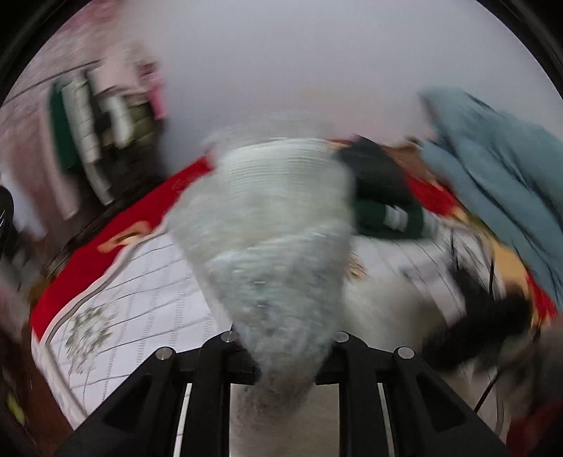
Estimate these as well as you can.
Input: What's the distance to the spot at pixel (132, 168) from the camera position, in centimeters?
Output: around 144.0 cm
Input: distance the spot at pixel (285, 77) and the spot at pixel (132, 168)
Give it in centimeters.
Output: around 142.9 cm
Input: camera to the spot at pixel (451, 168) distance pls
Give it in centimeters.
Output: around 60.2 cm
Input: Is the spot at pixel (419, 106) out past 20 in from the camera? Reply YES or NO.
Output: YES
